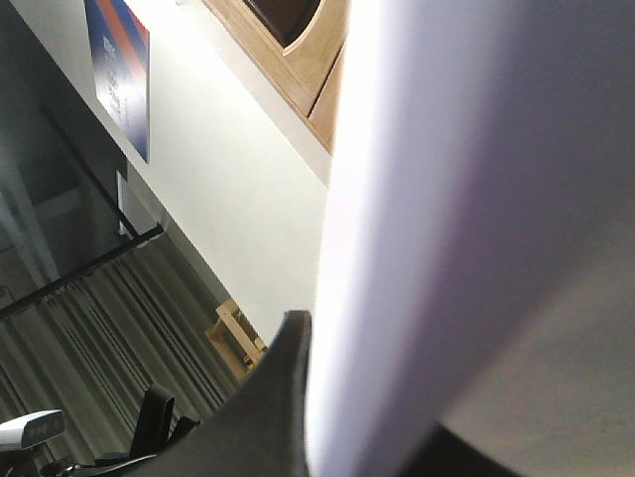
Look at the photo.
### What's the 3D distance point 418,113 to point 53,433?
529 mm

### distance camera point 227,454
61 mm

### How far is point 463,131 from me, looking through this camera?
71 mm

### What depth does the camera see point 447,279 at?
80 mm

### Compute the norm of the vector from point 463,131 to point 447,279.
24 mm

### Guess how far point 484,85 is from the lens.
66 mm

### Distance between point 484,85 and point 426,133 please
10 mm

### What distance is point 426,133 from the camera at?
70 mm

